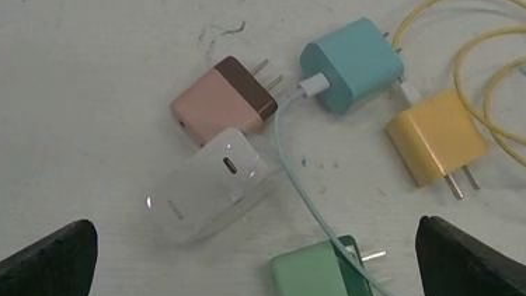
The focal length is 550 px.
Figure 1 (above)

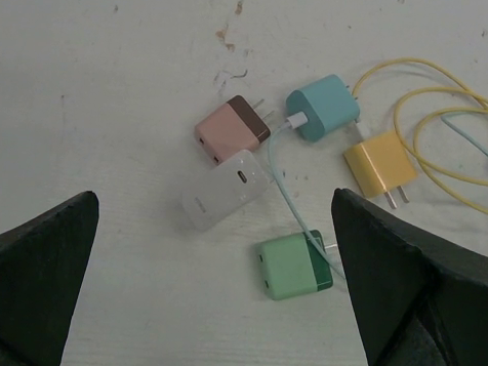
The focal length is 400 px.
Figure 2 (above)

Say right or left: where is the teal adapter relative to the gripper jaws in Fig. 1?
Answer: right
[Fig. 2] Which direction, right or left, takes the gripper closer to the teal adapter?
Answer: right
